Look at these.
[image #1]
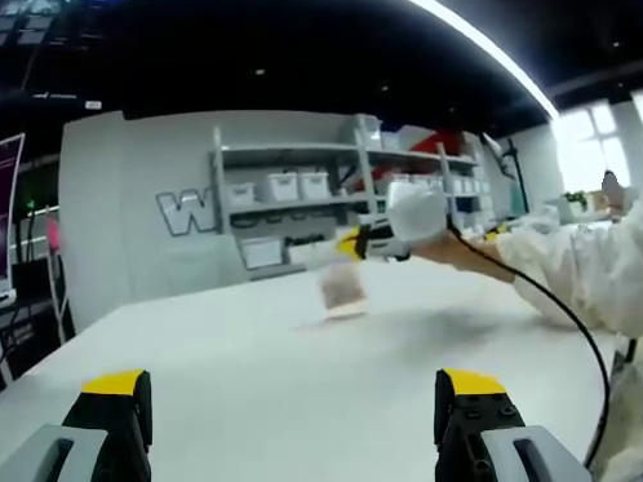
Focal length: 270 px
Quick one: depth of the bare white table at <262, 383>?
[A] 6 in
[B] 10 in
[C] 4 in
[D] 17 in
B
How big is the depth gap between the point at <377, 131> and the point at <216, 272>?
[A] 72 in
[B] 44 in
A
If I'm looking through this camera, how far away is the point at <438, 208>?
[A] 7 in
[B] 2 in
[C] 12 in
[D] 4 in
C
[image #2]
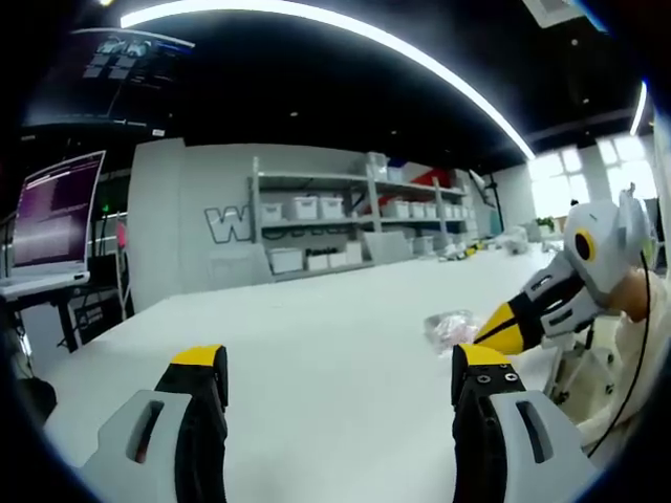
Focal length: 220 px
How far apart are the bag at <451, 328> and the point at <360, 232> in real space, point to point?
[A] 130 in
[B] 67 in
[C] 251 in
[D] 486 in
A
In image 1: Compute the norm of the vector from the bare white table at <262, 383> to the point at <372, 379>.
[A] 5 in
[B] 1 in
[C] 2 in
A
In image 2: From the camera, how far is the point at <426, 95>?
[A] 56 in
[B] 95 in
B
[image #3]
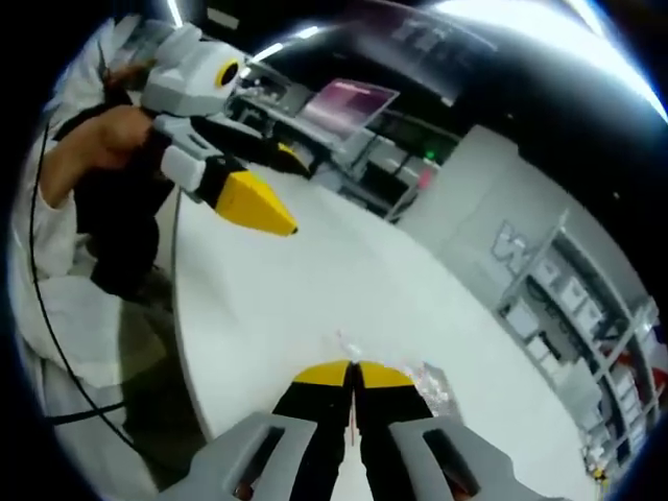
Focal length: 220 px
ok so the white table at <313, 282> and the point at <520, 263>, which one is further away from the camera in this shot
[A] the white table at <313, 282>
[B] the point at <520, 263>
B
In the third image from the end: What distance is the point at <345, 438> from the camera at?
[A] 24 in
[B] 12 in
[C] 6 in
C
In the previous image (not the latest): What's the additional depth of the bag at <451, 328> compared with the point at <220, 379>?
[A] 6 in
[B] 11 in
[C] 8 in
A
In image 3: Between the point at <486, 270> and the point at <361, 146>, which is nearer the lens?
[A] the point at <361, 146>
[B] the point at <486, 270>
B
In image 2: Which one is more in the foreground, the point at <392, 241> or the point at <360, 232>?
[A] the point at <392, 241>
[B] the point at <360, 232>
A
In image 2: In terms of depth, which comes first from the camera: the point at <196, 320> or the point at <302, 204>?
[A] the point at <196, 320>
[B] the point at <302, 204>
A
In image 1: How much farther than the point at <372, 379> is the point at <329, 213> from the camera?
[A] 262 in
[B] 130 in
B
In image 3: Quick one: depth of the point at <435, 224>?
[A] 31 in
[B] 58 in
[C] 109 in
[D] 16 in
C
